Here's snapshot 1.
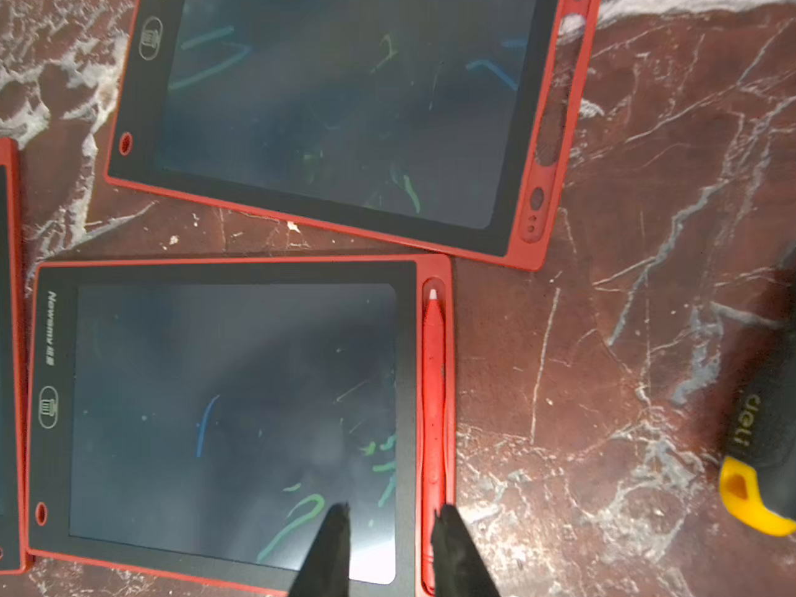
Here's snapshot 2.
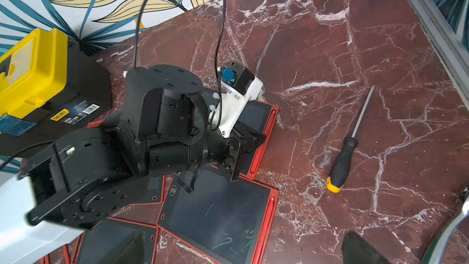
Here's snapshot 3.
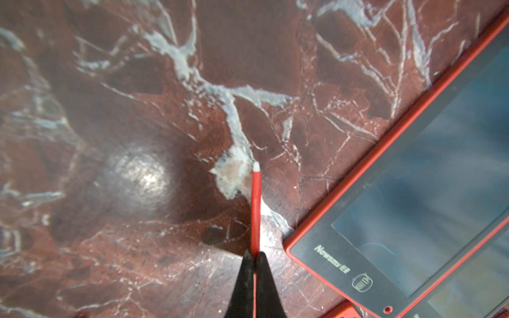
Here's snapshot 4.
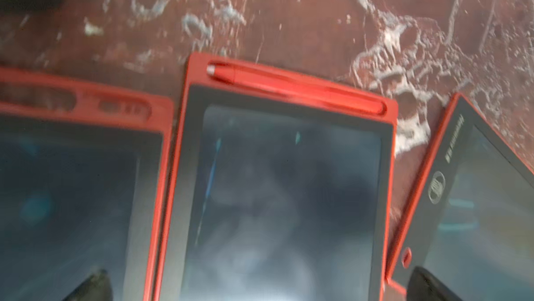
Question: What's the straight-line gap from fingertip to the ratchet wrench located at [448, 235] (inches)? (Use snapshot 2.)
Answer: 12.5

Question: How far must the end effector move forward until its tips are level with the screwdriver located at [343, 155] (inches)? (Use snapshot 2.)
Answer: 8.1

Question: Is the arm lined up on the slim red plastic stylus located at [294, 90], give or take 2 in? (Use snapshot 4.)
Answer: yep

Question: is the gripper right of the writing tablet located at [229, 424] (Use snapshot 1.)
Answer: yep

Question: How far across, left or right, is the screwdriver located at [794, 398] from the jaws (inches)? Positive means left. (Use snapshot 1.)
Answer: -5.2

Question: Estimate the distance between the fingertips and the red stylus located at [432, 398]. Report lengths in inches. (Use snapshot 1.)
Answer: 3.4

